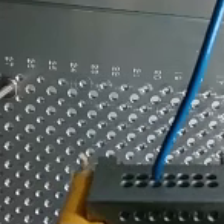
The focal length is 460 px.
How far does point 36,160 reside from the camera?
1.559 ft

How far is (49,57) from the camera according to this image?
0.44 meters

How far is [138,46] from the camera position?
0.43 metres

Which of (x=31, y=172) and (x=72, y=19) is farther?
(x=31, y=172)

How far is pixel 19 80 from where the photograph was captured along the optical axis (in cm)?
45.4

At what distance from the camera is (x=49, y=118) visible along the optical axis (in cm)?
46.2

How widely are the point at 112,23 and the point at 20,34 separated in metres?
0.09

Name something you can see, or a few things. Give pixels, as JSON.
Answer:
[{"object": "blue cable", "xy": [201, 54]}, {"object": "grey connector", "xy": [169, 183]}]

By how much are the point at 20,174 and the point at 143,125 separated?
137 mm

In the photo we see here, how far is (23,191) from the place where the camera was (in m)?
0.49

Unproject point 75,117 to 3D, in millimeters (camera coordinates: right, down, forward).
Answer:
(-35, 5, 459)

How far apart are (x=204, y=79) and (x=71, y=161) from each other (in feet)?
0.52

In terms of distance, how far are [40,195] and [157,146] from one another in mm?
133

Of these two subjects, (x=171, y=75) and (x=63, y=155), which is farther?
(x=63, y=155)

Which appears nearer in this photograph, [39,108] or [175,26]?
[175,26]

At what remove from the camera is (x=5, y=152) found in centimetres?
47.6

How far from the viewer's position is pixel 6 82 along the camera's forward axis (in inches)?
17.89

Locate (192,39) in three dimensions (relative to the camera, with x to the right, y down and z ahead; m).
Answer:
(0.075, -0.068, 0.425)
